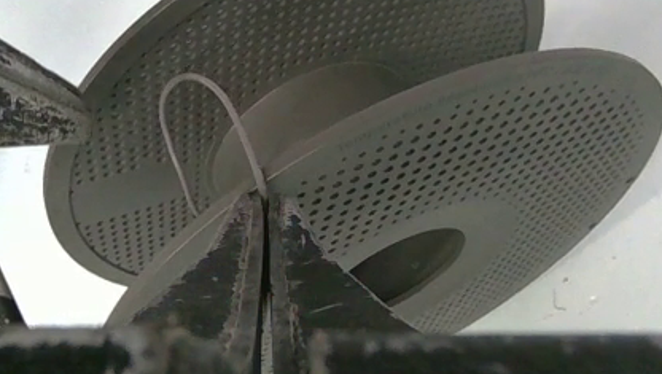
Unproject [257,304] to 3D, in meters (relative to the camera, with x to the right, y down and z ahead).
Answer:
(-0.010, 0.015, 0.092)

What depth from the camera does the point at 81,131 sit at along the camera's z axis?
154mm

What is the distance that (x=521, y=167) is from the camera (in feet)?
0.645

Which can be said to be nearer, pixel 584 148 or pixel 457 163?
pixel 457 163

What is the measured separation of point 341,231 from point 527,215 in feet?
0.242

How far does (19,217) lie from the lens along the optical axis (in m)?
0.427

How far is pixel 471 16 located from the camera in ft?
0.772

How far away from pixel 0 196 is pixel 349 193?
0.352 meters

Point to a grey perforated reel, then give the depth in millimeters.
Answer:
(481,131), 175 millimeters

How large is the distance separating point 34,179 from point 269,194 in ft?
1.120

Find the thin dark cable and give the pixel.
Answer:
(236, 121)

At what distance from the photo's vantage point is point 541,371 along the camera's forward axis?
1.39 inches

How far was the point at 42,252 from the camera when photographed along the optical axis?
41.1 cm

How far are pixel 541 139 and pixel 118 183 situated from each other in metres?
0.120

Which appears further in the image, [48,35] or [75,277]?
[48,35]

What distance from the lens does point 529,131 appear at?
18.5cm

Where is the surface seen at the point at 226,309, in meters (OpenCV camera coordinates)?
(-0.013, 0.015, 0.086)

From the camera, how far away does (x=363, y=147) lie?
0.519ft

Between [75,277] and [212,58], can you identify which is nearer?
[212,58]
